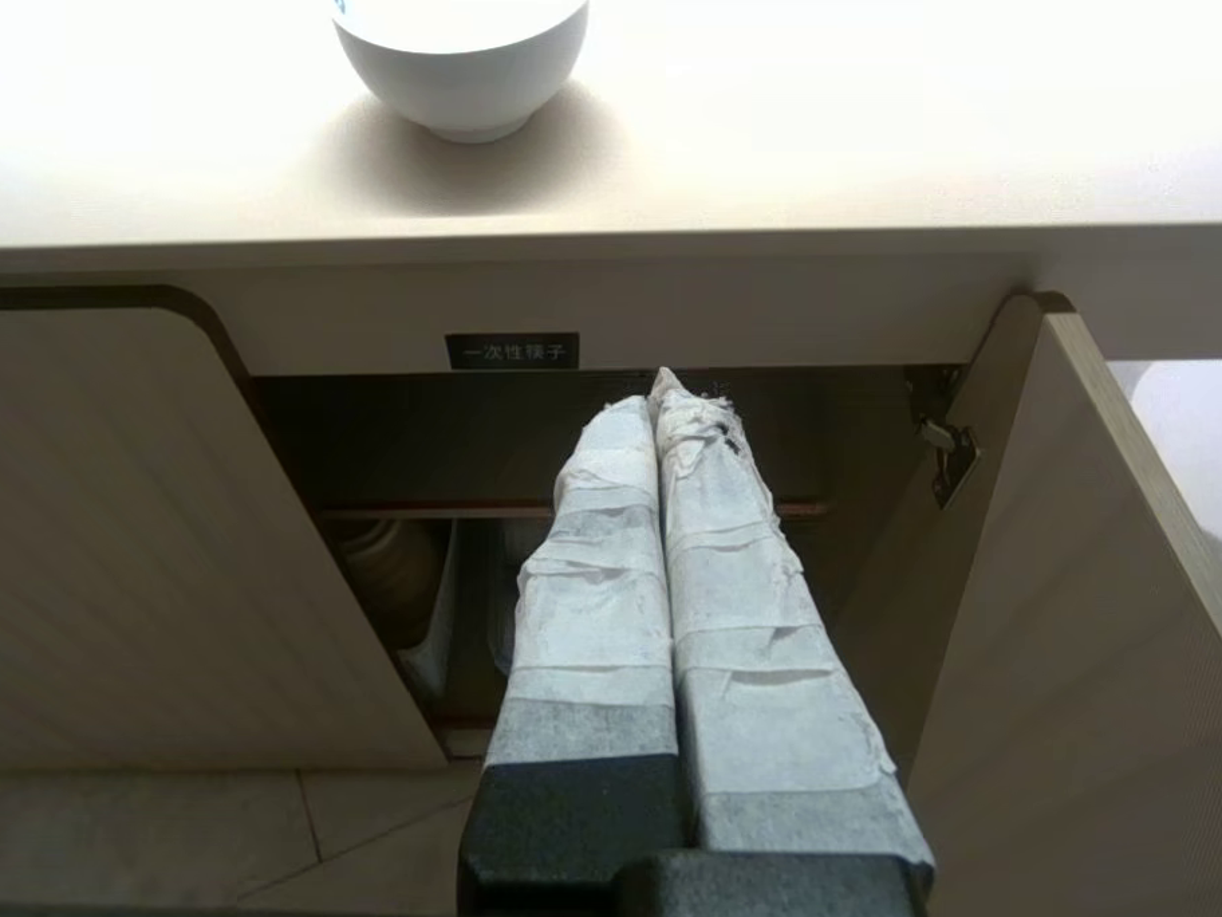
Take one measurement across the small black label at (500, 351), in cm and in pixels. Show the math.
Physical size ≈ 6.3 cm
Endpoints: (448, 351), (579, 351)
Size in pixels = 579 - 448 = 131 px
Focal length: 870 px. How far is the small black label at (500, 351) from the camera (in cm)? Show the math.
Distance from the camera = focal length × physical size / size in pixels = 870 × 6.3 / 131 = 41.8 cm
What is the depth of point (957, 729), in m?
0.500
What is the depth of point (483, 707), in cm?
109.4
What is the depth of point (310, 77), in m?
0.399
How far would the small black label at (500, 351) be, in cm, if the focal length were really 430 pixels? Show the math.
Distance from the camera = focal length × physical size / size in pixels = 430 × 6.3 / 131 = 20.7 cm
